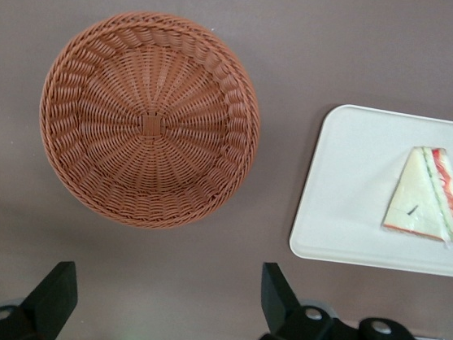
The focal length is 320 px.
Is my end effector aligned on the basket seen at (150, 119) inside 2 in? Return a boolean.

False

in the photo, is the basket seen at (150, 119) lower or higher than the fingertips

Higher

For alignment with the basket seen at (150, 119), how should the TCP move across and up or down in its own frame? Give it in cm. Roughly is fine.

Left by 5 cm, then up by 7 cm

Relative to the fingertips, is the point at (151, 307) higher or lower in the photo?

Lower

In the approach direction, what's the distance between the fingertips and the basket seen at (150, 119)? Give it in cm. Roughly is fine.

31 cm

